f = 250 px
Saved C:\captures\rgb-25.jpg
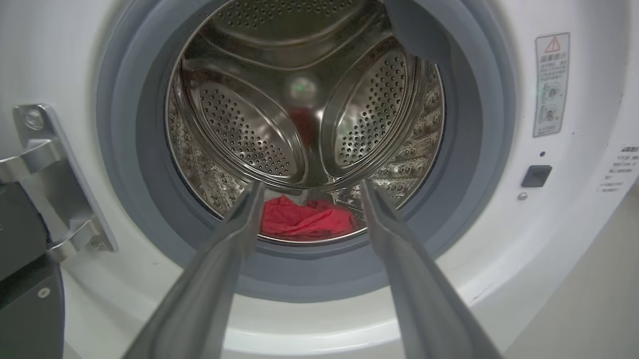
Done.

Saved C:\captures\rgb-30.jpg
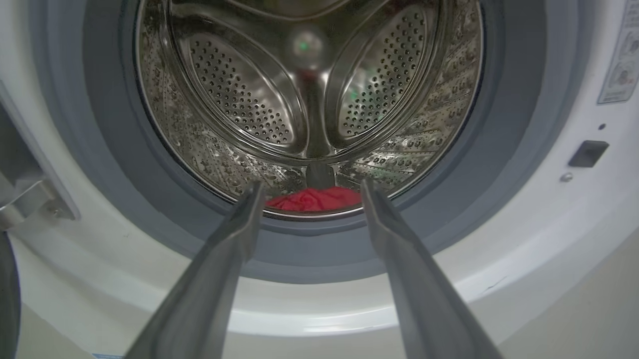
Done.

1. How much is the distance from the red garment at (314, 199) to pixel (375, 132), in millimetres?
307 mm
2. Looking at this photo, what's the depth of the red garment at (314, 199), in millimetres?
339 mm
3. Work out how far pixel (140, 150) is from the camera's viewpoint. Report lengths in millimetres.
200 mm
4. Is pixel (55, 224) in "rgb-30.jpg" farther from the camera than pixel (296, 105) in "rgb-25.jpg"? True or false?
false
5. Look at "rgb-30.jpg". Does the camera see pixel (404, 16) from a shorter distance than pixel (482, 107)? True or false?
false
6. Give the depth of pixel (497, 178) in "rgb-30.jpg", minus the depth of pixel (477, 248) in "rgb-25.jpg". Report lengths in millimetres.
-77 mm
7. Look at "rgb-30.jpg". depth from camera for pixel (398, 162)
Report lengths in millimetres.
498 mm
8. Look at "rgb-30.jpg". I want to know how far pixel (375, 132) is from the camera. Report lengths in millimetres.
578 mm
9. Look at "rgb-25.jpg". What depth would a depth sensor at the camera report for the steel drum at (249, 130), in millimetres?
590 mm
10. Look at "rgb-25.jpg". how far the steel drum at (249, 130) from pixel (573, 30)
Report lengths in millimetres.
549 mm
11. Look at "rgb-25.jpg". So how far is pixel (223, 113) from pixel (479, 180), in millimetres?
524 mm
